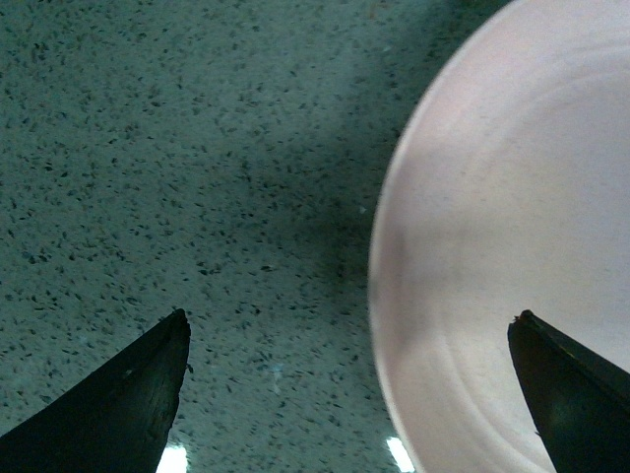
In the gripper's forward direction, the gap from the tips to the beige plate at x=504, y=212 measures 5.4cm.
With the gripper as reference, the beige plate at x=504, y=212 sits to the right.
